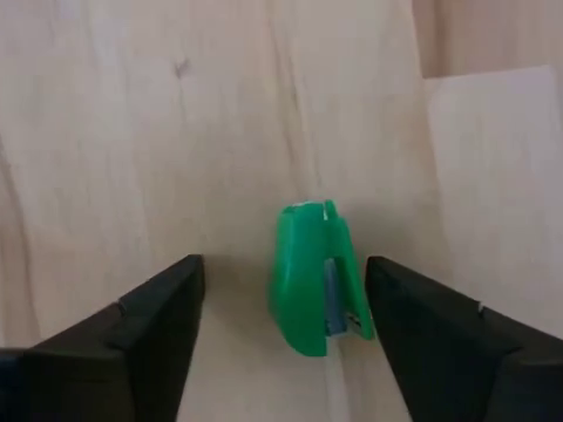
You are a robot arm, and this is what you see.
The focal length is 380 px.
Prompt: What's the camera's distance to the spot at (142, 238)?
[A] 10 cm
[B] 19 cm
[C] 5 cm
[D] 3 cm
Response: A

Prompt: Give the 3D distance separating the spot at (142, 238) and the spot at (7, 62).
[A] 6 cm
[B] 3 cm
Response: A

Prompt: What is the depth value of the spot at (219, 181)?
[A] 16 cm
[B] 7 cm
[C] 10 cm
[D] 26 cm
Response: C

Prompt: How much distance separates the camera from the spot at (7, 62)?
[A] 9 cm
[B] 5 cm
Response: A

